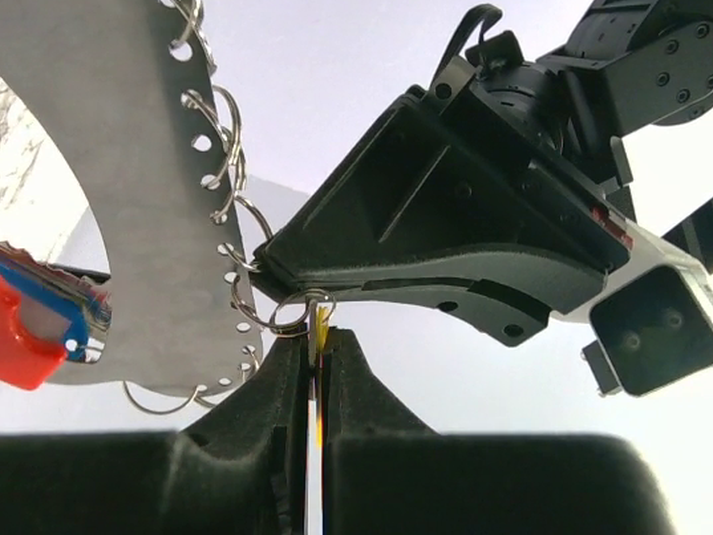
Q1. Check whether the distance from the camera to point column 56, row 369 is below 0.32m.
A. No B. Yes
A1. B. Yes

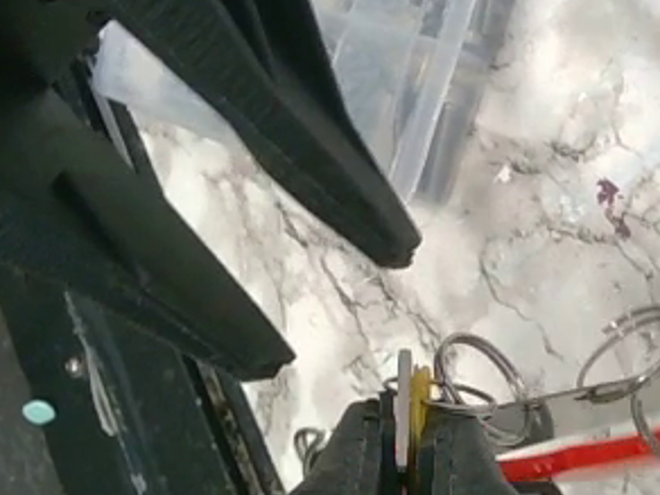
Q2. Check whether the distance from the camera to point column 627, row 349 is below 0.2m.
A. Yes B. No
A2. B. No

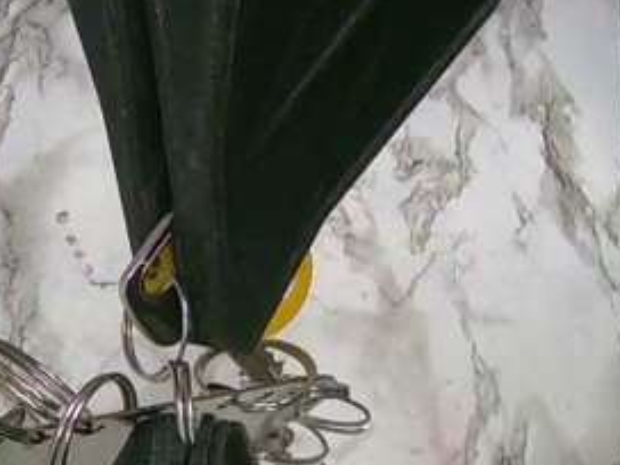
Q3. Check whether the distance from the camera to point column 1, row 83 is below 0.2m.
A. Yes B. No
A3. B. No

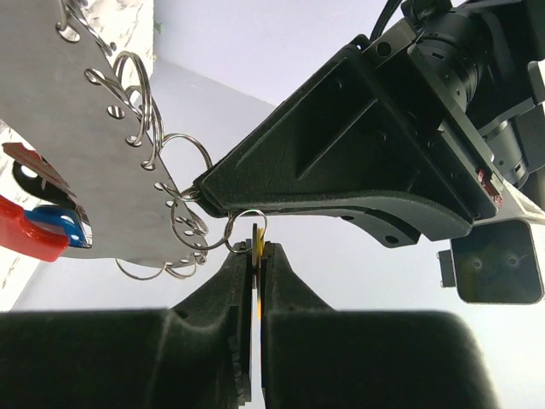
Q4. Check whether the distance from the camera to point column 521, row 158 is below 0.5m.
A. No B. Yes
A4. B. Yes

